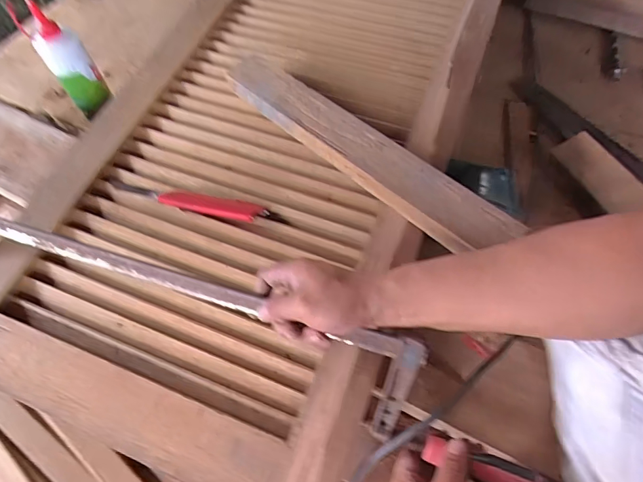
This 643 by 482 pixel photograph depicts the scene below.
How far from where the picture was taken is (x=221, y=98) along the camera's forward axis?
644 mm

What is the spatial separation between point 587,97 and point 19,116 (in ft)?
3.24

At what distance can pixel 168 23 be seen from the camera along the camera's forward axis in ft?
3.15

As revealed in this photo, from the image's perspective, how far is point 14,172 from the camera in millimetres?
630

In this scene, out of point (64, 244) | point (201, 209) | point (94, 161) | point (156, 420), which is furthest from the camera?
point (94, 161)

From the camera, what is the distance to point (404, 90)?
633 millimetres

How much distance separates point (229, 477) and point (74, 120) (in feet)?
2.48

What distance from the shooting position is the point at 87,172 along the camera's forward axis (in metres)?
0.60

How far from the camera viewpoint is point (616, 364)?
0.34 m

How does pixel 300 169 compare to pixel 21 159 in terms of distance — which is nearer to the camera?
pixel 300 169

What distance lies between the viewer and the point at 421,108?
0.62 metres

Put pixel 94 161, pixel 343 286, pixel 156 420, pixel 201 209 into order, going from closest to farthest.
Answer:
1. pixel 343 286
2. pixel 156 420
3. pixel 201 209
4. pixel 94 161

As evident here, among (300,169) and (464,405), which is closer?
(464,405)

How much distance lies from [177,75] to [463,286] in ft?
1.81

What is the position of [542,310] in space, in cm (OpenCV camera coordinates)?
(17.6, 5.6, 33.4)

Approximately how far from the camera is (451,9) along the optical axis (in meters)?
0.70

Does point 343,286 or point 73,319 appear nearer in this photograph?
point 343,286

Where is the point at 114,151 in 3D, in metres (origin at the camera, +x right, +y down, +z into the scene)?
(-0.295, -0.127, 0.597)

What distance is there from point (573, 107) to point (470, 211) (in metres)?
0.47

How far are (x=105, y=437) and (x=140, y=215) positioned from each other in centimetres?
26.3

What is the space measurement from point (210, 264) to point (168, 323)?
0.274ft

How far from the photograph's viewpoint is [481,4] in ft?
2.20

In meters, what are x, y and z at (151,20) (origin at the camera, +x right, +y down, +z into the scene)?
(-0.397, -0.516, 0.982)
